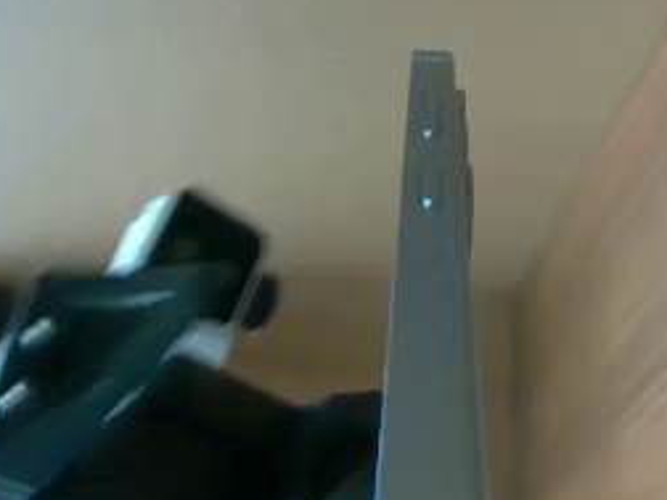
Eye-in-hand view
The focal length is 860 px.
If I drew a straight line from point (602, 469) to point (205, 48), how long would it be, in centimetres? Approximately 47.1 cm
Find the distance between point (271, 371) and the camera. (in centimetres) Approximately 101.0 cm
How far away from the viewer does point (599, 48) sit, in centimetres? Approximately 66.3 cm
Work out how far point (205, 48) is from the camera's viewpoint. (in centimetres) Approximately 68.7 cm
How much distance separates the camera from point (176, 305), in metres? Approximately 0.216 m
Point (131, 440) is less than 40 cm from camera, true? Yes
